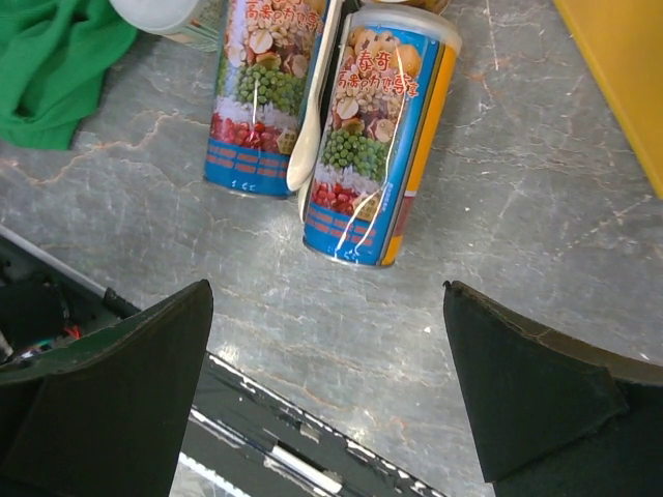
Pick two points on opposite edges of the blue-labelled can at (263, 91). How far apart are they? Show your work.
True size ≈ 5.4 cm
Edge pixels: (216, 84), (306, 99)
Apparent size = √((306 − 216)² + (99 − 84)²) = 91 px
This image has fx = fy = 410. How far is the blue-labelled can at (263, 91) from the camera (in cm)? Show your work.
Distance = focal length × true size / apparent size = 410 × 5.4 / 91 = 24.3 cm
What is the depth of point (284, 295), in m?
0.33
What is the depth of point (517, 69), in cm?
25.6
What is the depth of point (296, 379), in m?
0.35
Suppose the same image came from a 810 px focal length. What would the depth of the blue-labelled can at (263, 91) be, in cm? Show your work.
Distance = focal length × true size / apparent size = 810 × 5.4 / 91 = 48.1 cm
